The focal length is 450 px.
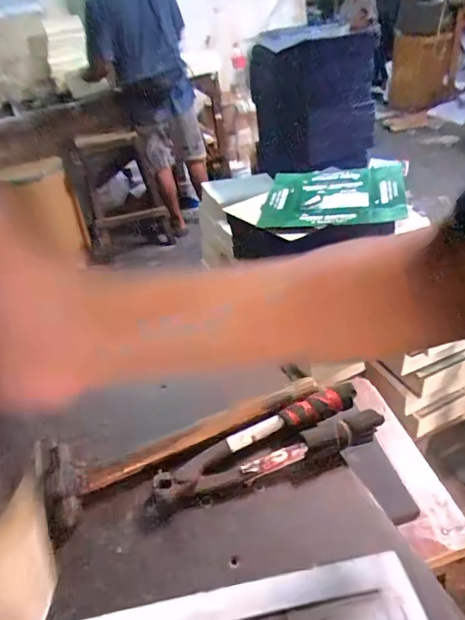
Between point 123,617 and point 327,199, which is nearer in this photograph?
point 123,617

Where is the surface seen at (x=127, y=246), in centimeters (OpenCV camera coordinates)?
(-63.9, -38.9, 273.2)

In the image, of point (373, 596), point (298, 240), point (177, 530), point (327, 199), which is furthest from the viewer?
point (327, 199)

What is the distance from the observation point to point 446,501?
592 millimetres

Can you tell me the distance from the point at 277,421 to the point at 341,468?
7.2 cm

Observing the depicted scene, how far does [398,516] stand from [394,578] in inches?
11.41

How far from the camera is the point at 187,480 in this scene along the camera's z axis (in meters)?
0.395

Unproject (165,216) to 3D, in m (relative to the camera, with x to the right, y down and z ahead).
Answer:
(-0.430, -0.601, 2.886)

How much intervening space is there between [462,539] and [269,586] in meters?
0.366

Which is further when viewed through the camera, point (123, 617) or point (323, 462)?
point (323, 462)

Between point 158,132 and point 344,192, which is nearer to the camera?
point 344,192

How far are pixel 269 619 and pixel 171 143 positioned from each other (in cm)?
272.1

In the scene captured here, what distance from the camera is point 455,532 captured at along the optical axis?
561 millimetres

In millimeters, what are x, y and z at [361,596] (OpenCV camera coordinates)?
(87, 193, 303)

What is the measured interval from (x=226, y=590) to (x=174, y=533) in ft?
0.263

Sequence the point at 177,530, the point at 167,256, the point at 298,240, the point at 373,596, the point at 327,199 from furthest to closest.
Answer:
the point at 167,256 > the point at 327,199 > the point at 298,240 > the point at 177,530 > the point at 373,596

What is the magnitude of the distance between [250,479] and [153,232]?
257.8cm

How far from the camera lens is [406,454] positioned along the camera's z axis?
62.8cm

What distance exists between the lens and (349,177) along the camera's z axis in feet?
3.410

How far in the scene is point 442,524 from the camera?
578 mm

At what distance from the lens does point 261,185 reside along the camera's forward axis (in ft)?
4.731

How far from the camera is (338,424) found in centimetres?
42.0

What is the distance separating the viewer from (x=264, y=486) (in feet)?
1.315
